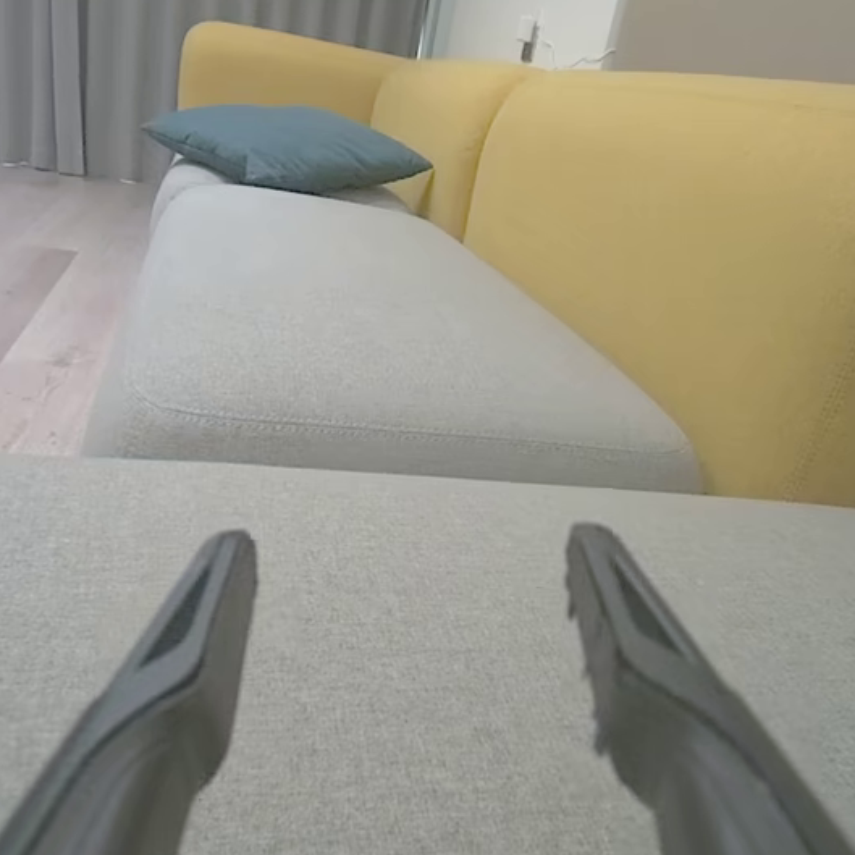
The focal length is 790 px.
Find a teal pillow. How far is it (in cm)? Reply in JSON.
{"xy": [286, 147], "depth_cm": 160.7}
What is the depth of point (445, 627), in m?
0.340
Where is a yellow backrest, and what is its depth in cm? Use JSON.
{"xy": [839, 257], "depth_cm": 66.8}
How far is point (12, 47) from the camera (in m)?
3.119
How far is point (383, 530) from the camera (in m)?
0.414
